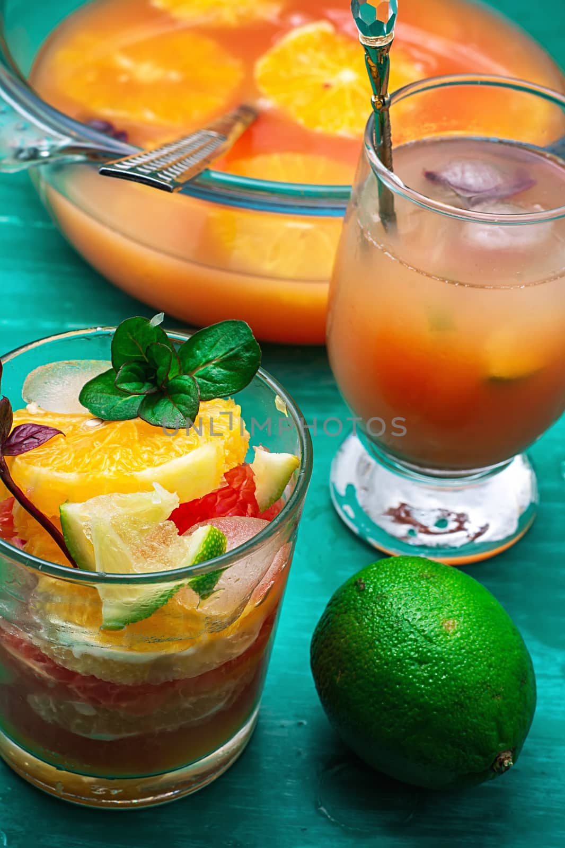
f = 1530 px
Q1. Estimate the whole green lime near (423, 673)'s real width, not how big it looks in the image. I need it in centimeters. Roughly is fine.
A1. I'd estimate 5 cm.

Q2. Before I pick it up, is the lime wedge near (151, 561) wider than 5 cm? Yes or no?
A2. No.

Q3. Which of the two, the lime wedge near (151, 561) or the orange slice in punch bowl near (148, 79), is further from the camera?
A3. The orange slice in punch bowl, it's more distant.

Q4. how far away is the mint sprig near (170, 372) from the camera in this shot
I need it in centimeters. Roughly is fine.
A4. The mint sprig near (170, 372) sits about 39 cm away.

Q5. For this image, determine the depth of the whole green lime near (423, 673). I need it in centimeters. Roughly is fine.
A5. The camera is 39 cm from the whole green lime near (423, 673).

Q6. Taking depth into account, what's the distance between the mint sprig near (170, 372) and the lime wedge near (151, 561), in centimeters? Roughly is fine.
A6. roughly 5 cm

